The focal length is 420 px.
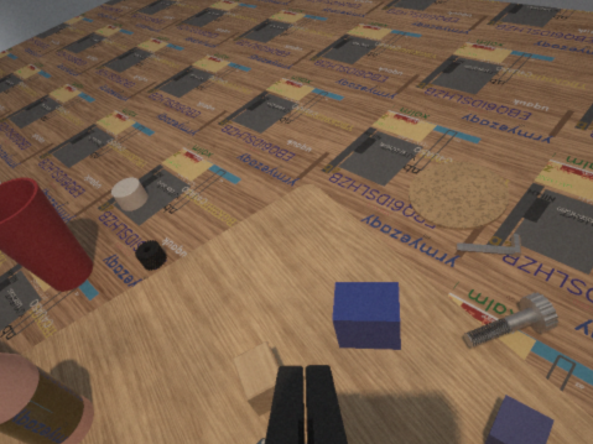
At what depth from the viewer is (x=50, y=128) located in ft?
2.329

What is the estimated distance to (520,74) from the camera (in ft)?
1.815

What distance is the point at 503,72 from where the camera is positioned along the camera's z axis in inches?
22.24

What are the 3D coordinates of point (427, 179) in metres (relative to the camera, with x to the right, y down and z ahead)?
(0.142, -0.046, 0.449)

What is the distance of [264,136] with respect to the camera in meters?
0.571

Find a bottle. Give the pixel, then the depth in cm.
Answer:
(32, 405), 28.9 cm

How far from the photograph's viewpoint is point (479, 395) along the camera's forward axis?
300 millimetres

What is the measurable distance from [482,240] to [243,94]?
0.435 m

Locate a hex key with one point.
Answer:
(492,249)

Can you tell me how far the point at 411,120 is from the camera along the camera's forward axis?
532 millimetres

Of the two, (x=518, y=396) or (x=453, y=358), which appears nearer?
(x=518, y=396)

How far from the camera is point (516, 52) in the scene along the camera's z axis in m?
0.591

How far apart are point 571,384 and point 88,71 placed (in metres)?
0.928

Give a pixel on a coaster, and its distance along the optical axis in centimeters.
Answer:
(458, 196), 42.5 centimeters

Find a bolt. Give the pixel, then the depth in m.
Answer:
(530, 314), 0.311 m

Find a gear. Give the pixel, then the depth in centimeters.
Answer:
[151, 255], 43.1 centimeters

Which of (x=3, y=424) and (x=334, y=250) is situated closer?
(x=3, y=424)

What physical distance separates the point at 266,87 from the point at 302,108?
0.097m

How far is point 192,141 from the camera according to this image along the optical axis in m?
0.597

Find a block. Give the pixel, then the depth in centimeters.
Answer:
(258, 376), 30.4 centimeters

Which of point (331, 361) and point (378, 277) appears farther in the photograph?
point (378, 277)

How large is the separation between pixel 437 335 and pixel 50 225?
363mm

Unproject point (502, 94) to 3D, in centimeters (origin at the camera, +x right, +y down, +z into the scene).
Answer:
(26.4, -16.4, 53.2)
